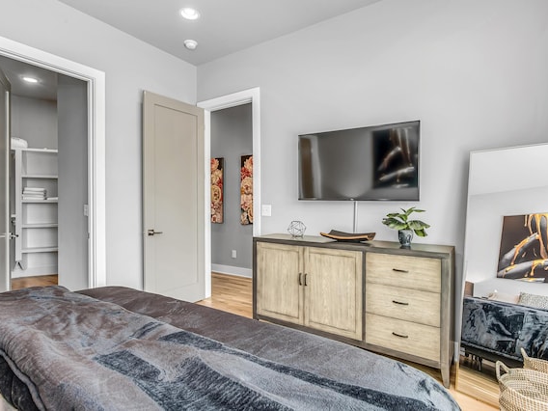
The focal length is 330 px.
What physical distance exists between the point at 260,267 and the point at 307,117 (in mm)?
1513

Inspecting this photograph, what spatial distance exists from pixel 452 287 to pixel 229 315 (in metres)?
1.81

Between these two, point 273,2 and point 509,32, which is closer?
point 509,32

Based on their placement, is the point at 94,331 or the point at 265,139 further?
the point at 265,139

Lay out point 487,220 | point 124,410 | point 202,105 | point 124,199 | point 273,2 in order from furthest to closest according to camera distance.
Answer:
1. point 202,105
2. point 124,199
3. point 273,2
4. point 487,220
5. point 124,410

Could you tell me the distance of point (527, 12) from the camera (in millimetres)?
2191

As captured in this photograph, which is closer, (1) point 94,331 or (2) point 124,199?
(1) point 94,331

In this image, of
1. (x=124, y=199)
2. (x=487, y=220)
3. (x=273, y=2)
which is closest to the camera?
(x=487, y=220)

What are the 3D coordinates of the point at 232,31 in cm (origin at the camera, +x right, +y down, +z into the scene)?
(-41, -172, 327)

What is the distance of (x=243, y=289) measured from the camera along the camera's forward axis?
14.9 ft

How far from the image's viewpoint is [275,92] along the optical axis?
3431mm

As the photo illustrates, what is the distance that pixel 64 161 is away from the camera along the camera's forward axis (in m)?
3.66

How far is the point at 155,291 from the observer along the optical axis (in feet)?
11.5

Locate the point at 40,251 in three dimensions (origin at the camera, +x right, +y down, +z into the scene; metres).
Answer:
(-3.76, 0.74, 5.39)

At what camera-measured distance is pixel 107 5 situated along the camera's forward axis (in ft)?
9.36

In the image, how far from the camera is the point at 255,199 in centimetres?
358

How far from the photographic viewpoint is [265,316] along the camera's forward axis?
2.97 metres

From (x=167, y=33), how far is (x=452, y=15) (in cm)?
257

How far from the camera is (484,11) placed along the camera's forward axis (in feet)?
7.67

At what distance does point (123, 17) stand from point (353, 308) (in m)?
3.23

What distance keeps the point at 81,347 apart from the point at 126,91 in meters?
2.95

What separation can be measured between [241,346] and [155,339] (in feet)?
0.91

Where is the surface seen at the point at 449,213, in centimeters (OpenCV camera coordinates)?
(134, 6, 248)
